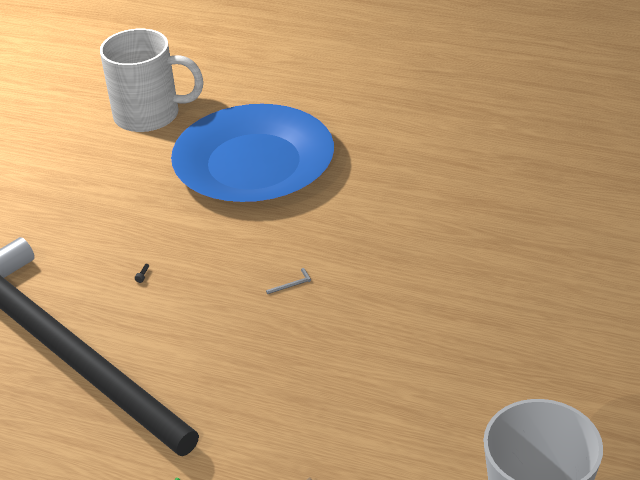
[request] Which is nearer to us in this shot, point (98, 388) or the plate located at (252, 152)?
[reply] point (98, 388)
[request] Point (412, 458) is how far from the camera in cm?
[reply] 100.3
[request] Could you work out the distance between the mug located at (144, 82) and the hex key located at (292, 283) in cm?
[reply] 32.6
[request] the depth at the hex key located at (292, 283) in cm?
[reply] 116.8
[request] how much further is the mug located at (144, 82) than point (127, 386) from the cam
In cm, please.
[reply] 29.2
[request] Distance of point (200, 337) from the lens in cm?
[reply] 112.3
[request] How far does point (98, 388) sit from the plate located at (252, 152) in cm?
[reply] 37.4
